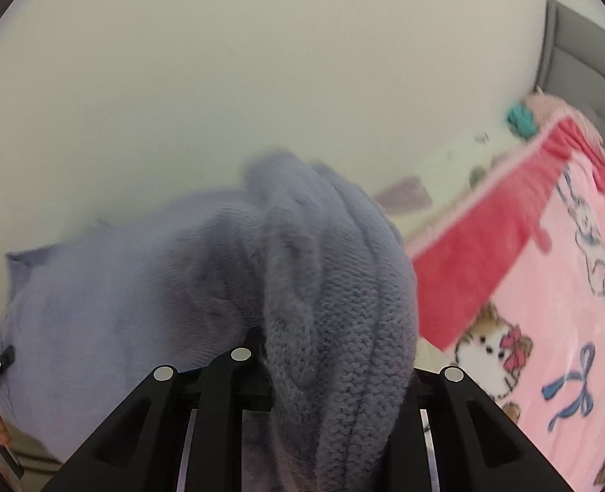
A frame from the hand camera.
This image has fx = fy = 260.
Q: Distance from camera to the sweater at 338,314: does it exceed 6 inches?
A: no
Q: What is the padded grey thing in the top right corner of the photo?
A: It looks like the headboard of a bed.
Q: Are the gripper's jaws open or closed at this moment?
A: The jaws are partly open, with fabric bunched between them.
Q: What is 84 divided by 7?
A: 12
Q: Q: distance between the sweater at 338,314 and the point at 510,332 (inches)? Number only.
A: 15.2
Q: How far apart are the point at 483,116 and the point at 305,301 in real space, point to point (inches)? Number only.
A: 33.7
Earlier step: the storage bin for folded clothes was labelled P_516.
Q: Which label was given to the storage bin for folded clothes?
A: The storage bin was labelled P_516.
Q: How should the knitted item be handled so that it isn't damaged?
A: Grip gently, without stretching or snagging it.
